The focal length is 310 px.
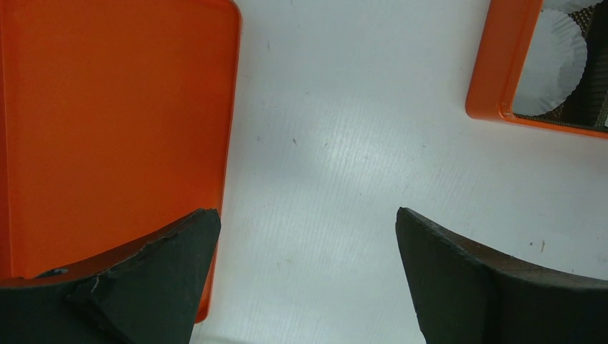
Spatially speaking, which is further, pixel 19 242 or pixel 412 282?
pixel 19 242

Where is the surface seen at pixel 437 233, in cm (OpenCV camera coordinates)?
(4.4, 2.0, 10.6)

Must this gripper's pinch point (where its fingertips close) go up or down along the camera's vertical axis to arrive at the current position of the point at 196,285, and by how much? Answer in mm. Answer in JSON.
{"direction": "down", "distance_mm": 26}

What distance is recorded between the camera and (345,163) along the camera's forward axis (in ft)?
1.031

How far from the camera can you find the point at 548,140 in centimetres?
33.2

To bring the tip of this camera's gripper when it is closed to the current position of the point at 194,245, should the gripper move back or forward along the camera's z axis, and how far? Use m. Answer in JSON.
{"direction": "back", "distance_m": 0.028}

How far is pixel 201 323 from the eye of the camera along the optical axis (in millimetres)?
338

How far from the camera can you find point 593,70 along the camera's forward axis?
0.290 meters

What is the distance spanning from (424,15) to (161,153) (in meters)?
0.279

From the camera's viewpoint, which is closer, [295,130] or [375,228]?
[295,130]

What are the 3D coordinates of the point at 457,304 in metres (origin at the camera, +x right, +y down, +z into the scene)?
(0.043, 0.037, 0.089)

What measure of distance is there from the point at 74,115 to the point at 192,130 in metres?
0.103

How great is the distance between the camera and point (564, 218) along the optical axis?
35.6cm

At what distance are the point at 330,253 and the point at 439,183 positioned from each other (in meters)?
0.138

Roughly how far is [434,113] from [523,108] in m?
0.088

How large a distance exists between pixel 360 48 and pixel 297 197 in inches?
6.13

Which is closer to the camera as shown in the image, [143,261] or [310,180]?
[143,261]

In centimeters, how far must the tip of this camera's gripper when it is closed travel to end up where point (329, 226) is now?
18.3

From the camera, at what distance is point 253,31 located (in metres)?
0.278

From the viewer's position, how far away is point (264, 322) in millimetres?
346

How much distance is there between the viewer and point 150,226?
0.305 m

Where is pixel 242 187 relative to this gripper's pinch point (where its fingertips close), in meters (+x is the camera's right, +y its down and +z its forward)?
(-0.063, -0.006, 0.159)

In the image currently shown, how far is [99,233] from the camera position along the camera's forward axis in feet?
0.991

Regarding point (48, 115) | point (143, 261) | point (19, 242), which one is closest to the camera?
point (143, 261)

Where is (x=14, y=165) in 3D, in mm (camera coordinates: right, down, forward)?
(-268, -9, 281)

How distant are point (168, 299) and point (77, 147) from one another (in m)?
0.256

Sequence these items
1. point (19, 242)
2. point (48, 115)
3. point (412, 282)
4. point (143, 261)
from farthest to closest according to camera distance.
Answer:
point (19, 242), point (48, 115), point (412, 282), point (143, 261)
